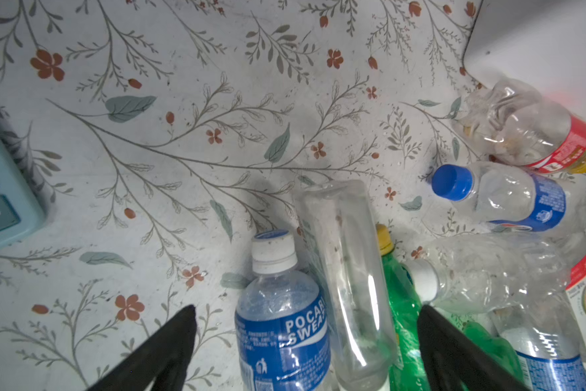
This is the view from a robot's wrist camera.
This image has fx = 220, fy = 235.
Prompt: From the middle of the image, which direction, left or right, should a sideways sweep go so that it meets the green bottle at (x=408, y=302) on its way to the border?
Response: Right

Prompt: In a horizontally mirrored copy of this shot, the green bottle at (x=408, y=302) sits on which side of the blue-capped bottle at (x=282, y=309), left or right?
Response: Left

